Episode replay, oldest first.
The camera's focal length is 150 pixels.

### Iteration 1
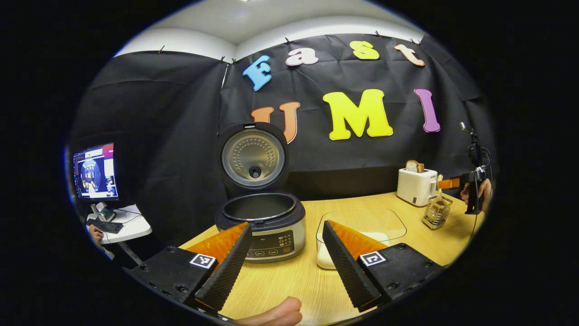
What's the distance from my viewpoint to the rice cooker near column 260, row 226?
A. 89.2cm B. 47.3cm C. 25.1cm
C
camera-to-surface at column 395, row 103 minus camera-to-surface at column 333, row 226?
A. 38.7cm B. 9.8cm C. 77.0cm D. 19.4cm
A
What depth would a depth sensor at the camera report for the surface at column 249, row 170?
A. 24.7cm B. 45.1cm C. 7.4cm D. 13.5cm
B

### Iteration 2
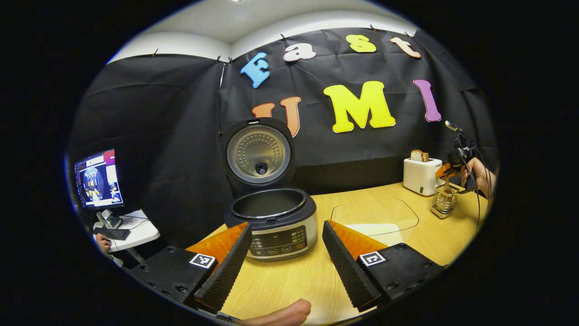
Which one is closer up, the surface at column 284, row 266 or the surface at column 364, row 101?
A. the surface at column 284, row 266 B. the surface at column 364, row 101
A

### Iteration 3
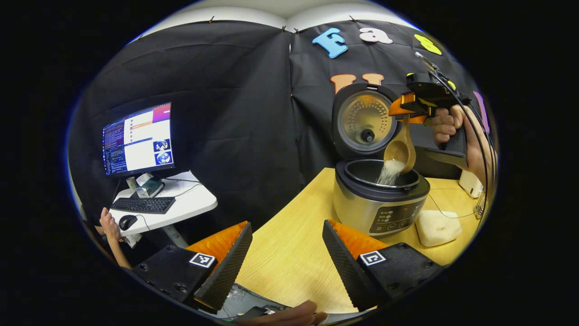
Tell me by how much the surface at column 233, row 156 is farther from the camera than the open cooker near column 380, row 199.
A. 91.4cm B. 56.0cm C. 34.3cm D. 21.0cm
B

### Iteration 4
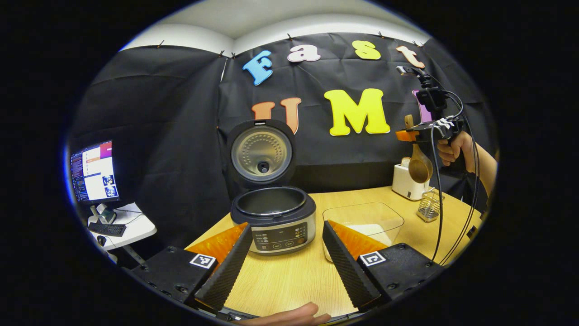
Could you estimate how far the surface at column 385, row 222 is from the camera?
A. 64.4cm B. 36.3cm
B

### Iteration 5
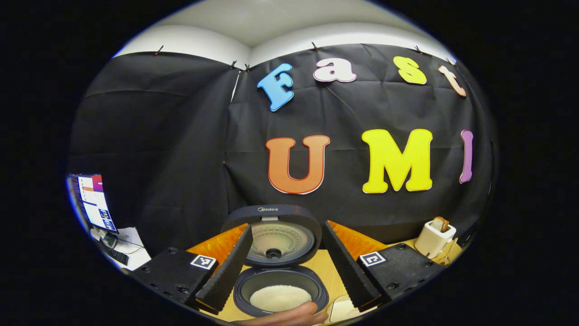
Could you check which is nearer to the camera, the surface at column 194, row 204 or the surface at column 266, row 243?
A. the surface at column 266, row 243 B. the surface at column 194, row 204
A
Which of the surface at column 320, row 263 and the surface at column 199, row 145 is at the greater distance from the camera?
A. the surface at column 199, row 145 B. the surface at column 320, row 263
A

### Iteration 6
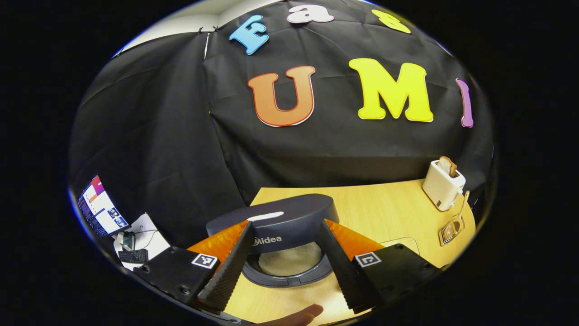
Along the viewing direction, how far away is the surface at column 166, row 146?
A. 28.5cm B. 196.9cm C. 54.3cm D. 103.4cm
C
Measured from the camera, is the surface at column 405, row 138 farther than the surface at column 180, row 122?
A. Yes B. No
B
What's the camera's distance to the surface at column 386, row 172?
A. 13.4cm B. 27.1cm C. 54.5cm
C
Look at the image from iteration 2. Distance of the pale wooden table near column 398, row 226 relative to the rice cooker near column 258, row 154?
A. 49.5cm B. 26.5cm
A
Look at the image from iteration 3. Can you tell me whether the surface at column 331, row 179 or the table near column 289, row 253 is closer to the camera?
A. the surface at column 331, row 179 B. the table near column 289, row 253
B
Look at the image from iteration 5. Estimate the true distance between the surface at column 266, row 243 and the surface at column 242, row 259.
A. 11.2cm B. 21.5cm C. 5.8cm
B
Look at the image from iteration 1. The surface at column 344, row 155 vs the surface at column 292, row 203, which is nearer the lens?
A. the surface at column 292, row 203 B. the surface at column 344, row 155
A
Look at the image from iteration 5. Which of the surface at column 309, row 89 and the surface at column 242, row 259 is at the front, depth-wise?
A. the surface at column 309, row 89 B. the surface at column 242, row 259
B
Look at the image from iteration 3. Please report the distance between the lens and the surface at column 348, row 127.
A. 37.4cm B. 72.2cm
A
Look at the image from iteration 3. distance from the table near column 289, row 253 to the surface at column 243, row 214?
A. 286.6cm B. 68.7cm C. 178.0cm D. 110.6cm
B
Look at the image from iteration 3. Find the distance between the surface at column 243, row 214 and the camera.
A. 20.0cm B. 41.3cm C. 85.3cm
C
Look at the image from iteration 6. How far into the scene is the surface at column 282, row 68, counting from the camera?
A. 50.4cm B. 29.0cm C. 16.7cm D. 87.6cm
A
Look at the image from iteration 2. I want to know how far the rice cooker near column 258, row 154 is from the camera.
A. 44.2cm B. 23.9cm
A
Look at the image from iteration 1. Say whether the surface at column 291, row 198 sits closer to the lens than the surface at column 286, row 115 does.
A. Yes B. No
A
